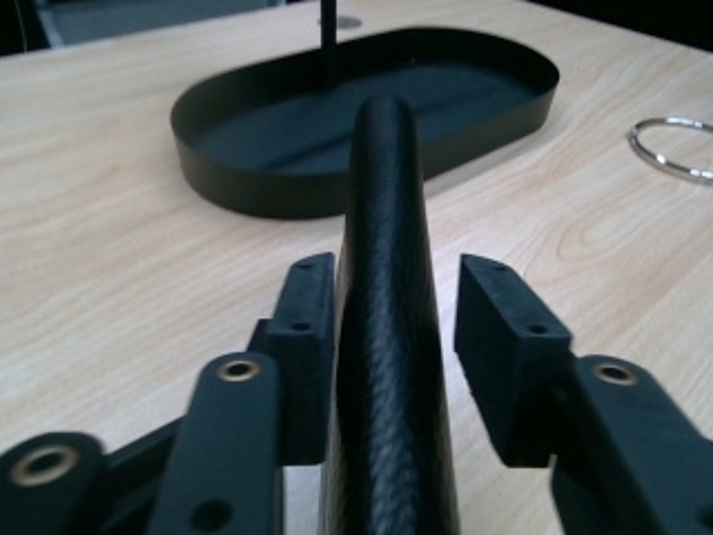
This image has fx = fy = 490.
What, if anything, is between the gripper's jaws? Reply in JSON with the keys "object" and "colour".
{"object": "long rounded bar with a textured surface", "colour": "black"}
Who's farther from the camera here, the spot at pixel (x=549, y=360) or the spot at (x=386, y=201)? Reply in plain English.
The spot at (x=386, y=201) is further away.
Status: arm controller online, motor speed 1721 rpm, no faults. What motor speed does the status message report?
The reported motor speed is 1721 rpm.
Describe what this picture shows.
A black gripper's two jaws flank a long dark textured bar above a light wood-grain table, with a dark oval tray and a shiny metal ring further back.
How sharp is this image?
The image is somewhat soft and grainy, with fine details blurred.
